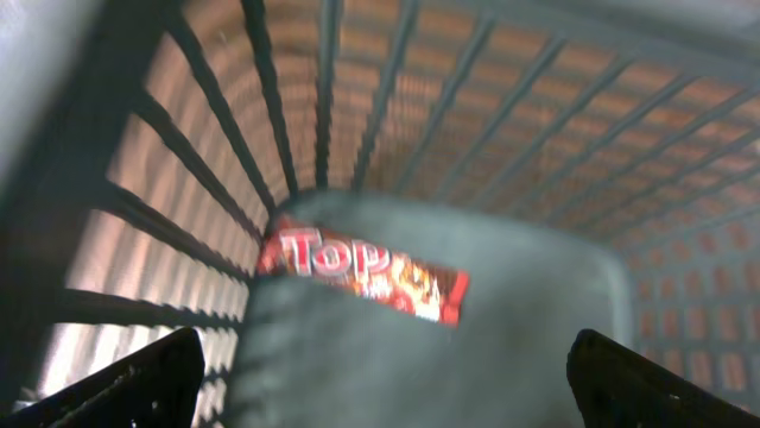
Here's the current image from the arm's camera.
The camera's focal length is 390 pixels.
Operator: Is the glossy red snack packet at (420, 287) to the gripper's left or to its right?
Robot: Easy: right.
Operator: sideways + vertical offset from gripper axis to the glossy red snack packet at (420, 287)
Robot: The gripper should go 34 mm to the right and 133 mm down.
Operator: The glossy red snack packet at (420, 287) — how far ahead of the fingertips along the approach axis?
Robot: Approx. 204 mm.
